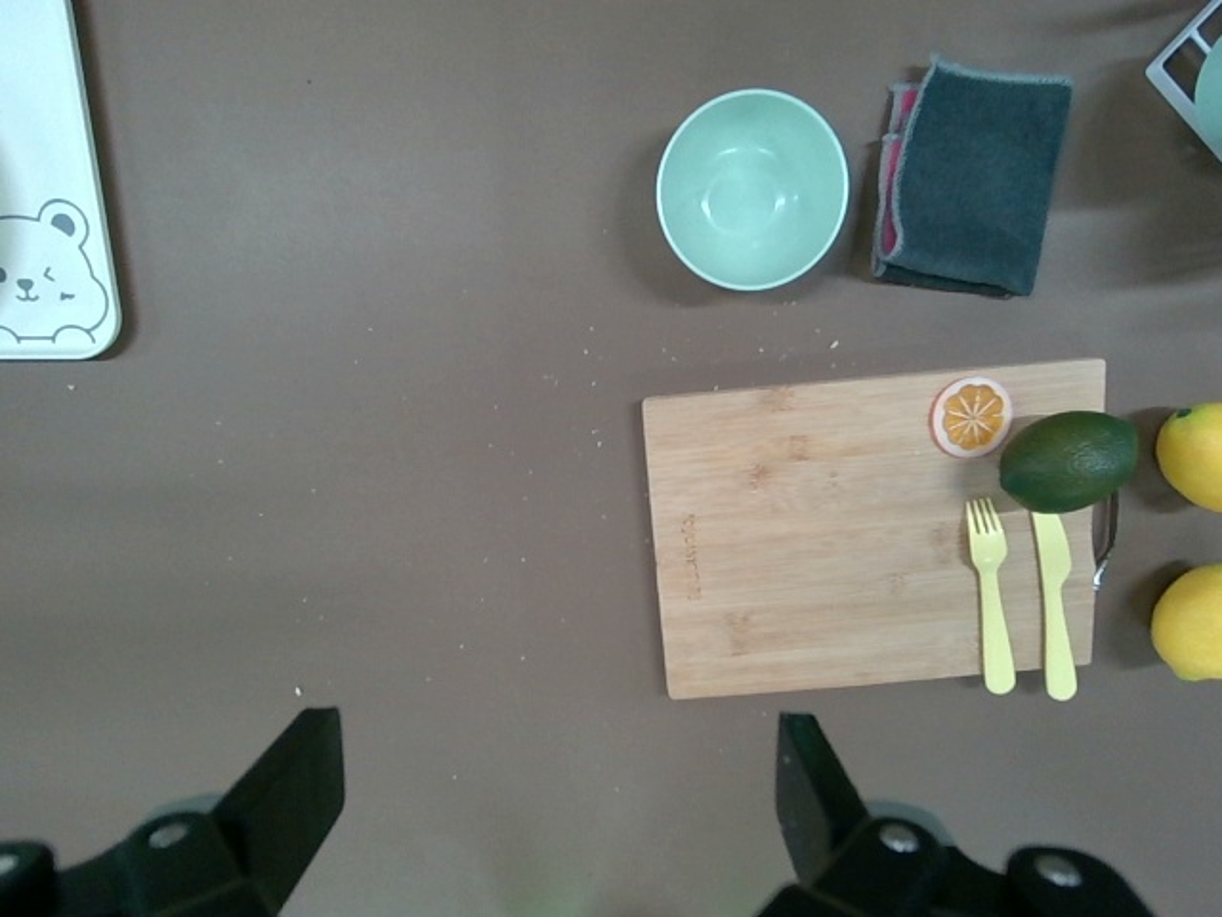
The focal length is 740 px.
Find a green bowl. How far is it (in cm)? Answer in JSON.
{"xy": [753, 172], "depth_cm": 49.1}
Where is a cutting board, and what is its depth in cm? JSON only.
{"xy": [808, 501], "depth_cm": 54.0}
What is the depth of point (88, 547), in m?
0.58
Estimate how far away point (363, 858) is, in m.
0.63
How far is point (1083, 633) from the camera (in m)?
0.56
